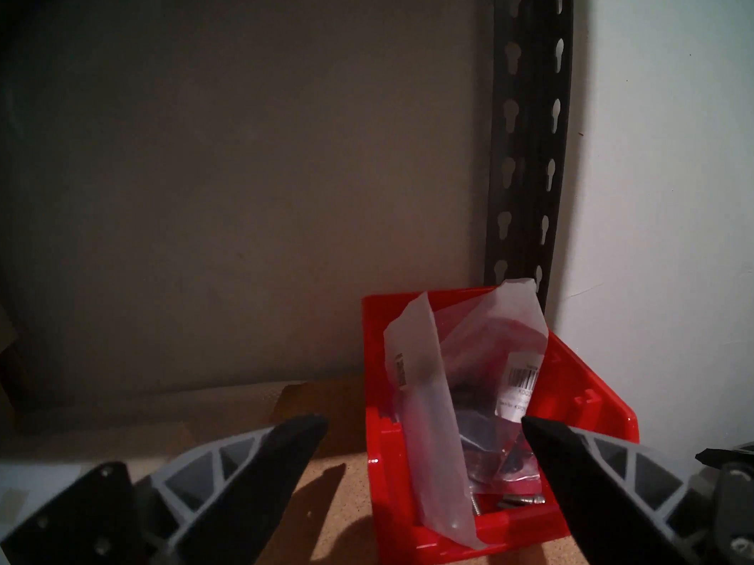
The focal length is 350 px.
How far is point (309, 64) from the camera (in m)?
0.197
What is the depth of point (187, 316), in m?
0.252
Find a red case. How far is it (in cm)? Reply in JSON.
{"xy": [568, 395], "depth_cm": 16.3}
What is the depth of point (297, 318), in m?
0.272
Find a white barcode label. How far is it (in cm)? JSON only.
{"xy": [521, 373], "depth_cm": 15.2}
